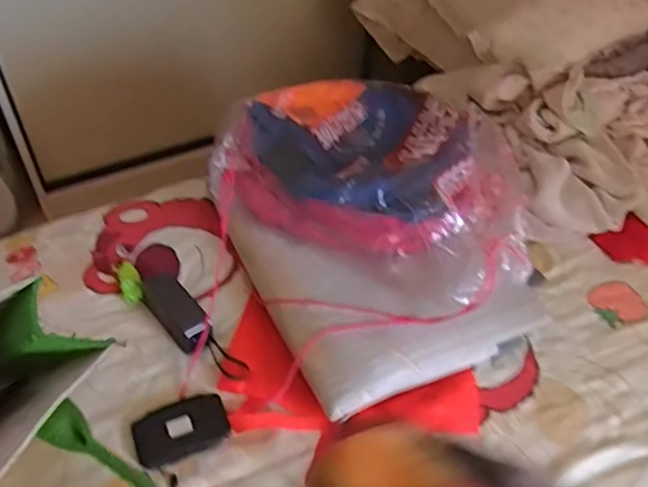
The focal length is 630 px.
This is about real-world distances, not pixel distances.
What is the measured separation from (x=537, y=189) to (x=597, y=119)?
21.2 centimetres

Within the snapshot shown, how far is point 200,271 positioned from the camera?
3.330ft

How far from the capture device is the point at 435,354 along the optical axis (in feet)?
2.922

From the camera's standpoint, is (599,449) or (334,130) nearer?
(599,449)

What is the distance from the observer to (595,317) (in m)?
1.010

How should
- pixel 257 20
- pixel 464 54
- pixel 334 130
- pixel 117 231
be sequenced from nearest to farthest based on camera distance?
pixel 334 130 < pixel 117 231 < pixel 464 54 < pixel 257 20

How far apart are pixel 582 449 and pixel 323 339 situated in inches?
15.12

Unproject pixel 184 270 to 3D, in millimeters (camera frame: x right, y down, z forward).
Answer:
(-224, 43, 1016)

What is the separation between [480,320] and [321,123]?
379mm

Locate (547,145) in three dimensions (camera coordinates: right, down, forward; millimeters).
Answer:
(415, -182, 1171)

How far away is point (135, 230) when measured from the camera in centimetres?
107.0

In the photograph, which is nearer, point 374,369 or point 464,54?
point 374,369

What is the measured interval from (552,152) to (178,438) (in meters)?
0.813

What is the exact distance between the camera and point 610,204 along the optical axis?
109.8 centimetres

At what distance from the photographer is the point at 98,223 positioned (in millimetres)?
1080

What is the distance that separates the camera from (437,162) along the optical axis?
0.867 metres

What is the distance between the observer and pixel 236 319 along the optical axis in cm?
98.3

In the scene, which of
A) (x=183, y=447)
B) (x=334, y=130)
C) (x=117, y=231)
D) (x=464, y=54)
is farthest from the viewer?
(x=464, y=54)

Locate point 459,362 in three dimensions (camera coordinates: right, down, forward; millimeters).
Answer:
(198, 174, 922)

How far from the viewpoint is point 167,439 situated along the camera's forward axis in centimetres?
83.6

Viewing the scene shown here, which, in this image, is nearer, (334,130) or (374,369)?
(374,369)

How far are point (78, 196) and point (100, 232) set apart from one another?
0.685 m

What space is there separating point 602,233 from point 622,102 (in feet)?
0.903
